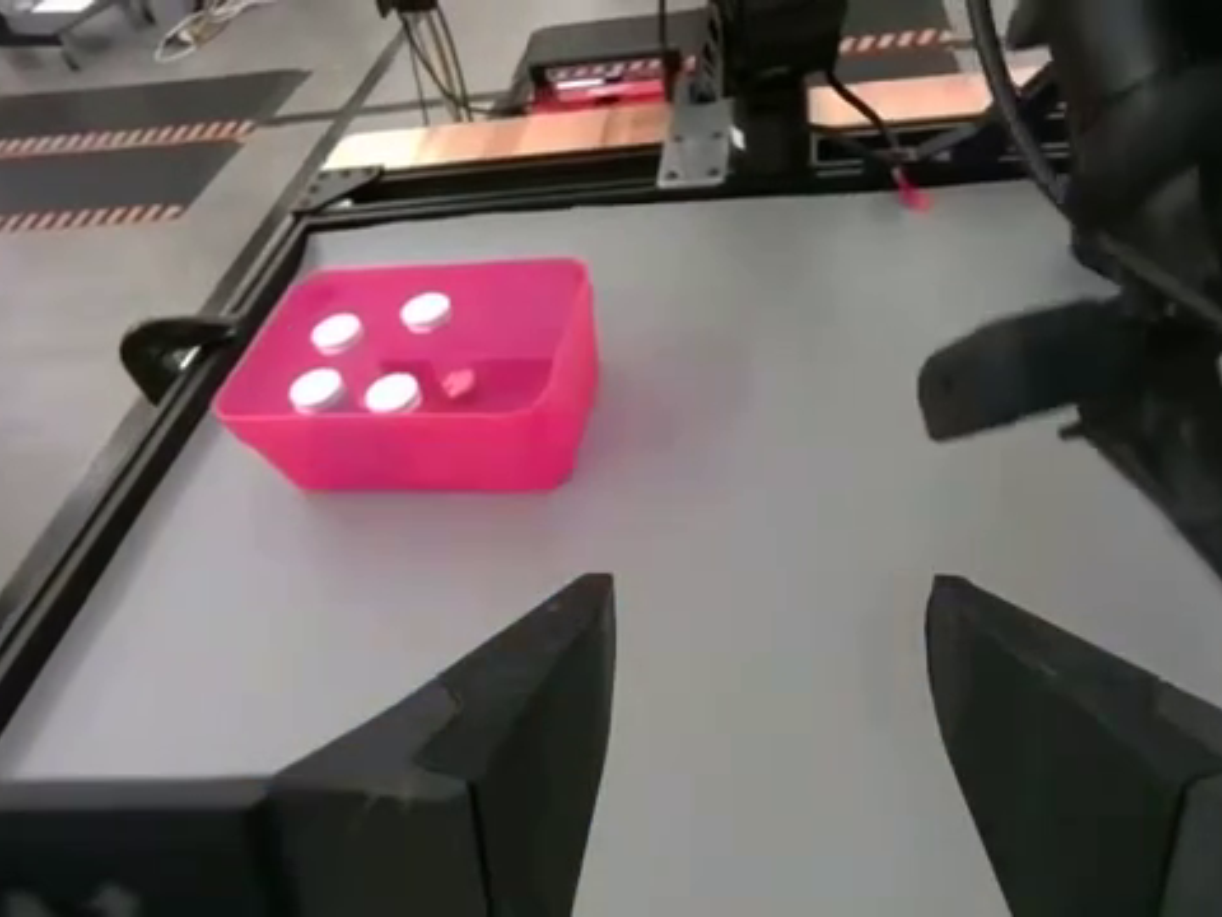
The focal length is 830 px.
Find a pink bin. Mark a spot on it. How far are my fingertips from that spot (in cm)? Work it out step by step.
Where the fingertips would meet: at (773, 610), depth ~ 11.0 cm
Pink bin: at (495, 352), depth ~ 51.4 cm
Forward = object depth - fingertip depth = 51.4 - 11.0 = 40.4 cm
Right of the fingertips ~ -13.6 cm
Down from the fingertips ~ -9.0 cm
Distance = sqrt(forward**2 + right**2 + down**2) = sqrt(40.4**2 + (-13.6)**2 + (-9.0)**2) = 43.6 cm
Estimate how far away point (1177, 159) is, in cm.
21.6
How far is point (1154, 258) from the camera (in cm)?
22.2
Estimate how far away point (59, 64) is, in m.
3.378
